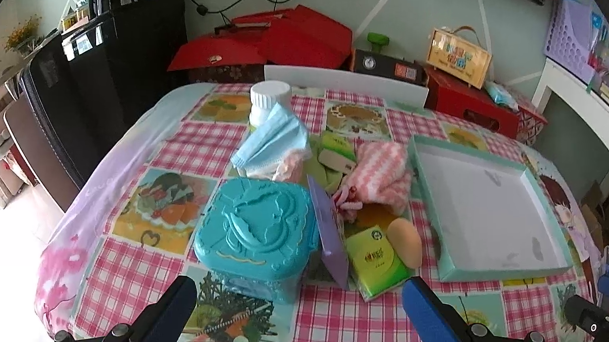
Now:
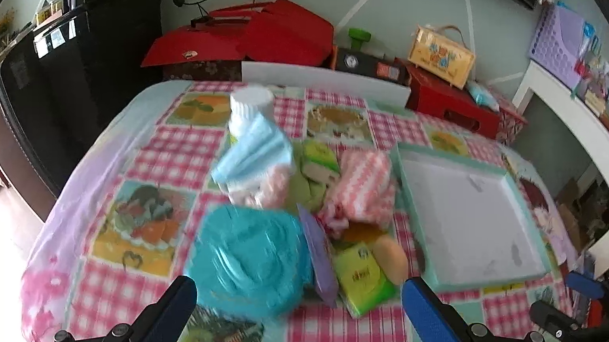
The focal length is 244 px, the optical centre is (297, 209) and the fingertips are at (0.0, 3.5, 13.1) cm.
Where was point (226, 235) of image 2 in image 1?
[238, 202]
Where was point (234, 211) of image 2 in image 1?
[248, 183]
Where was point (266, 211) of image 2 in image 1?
[279, 184]
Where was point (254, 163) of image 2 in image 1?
[271, 148]
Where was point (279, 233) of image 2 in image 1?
[289, 202]
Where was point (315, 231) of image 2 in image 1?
[324, 204]
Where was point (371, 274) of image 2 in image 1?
[385, 257]
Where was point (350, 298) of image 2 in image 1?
[362, 279]
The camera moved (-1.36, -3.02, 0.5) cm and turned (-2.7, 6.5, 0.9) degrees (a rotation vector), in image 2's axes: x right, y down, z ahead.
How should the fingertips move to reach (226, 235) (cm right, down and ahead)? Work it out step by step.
Same point in image 1: (238, 202)
Lens distortion: small
Without the rotation = (238, 202) rotated by (2.7, -6.5, -0.9) degrees = (207, 191)
Parallax in y = 191 - 235 = -44 px
Pixels from centre = 191 - 209 = -18 px
Depth = (focal length * move down - pixels from centre * move ahead) / parallax = (244 * (-3.02) - (-18) * 0.5) / (-44) = (-736.88 - (-9)) / (-44) = -727.88 / (-44) = 16.5 cm
Right of the camera ~ -5.0 cm
Down from the camera ~ 1.8 cm
From the fingertips = (right, down, depth) - fingertips = (-5.0, 1.8, 16.5) - (0.0, 3.5, 13.1) = (-5.0, -1.7, 3.4) cm
If I closed now, would that point be between the fingertips? no
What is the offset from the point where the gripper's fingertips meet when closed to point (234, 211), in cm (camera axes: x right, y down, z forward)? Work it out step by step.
Same point in image 1: (248, 183)
Lens distortion: small
Without the rotation = (248, 183) rotated by (2.7, -6.5, -0.9) degrees = (217, 171)
Parallax in y = 171 - 211 = -40 px
Pixels from centre = 171 - 209 = -38 px
Depth = (focal length * move down - pixels from centre * move ahead) / parallax = (244 * (-3.02) - (-38) * 0.5) / (-40) = (-736.88 - (-19)) / (-40) = -717.88 / (-40) = 17.9 cm
Right of the camera = (x - centre x) * depth / focal length = (234 - 297) * 17.9 / 244 = -4.6 cm
Down from the camera = (y - centre y) * depth / focal length = (211 - 209) * 17.9 / 244 = 0.1 cm
From the fingertips = (right, down, depth) - fingertips = (-4.6, 0.1, 17.9) - (0.0, 3.5, 13.1) = (-4.6, -3.4, 4.8) cm
If I closed now, would that point be between the fingertips? no
